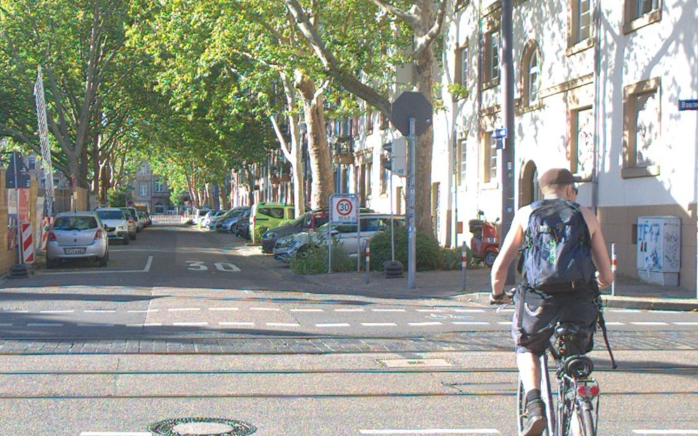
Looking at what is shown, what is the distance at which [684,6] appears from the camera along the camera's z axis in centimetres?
2178

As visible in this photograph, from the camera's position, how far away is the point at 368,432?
23.9 feet

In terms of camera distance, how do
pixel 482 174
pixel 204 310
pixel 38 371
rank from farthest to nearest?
pixel 482 174 > pixel 204 310 > pixel 38 371

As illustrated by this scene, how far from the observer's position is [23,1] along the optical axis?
56.9 m

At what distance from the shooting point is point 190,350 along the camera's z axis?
39.1ft

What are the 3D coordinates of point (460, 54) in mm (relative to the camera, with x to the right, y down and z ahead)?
(4060, -5687, 38096)

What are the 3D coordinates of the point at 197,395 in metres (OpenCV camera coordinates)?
(-1.33, 1.49, 8.91)

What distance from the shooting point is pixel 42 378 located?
9.57m

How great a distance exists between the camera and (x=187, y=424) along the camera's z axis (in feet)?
24.3

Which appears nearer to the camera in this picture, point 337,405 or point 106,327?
point 337,405

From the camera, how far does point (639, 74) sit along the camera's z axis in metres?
23.7

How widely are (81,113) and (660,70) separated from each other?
182 ft

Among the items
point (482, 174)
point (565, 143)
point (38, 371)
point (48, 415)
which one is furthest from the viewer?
point (482, 174)

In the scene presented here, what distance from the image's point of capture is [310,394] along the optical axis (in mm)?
9050

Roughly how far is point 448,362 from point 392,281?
11.8 m

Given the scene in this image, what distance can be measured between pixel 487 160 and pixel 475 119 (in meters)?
1.79

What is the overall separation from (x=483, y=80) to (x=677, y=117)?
1337cm

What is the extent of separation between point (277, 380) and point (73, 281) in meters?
14.0

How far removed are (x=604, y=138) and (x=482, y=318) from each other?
11.0 metres

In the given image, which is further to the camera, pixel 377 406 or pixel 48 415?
pixel 377 406

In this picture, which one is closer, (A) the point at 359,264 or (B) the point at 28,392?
(B) the point at 28,392

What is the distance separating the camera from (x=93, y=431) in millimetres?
7078

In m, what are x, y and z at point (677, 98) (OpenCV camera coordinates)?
(6.81, -2.37, 22.10)
